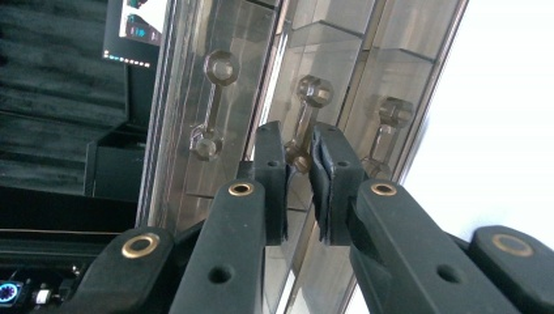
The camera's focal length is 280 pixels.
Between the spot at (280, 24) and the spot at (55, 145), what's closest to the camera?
The spot at (280, 24).
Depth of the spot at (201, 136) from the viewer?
99mm.
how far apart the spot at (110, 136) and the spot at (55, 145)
505mm.
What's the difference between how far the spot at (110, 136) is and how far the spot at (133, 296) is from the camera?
1405mm.
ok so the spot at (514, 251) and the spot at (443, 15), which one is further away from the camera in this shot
The spot at (443, 15).
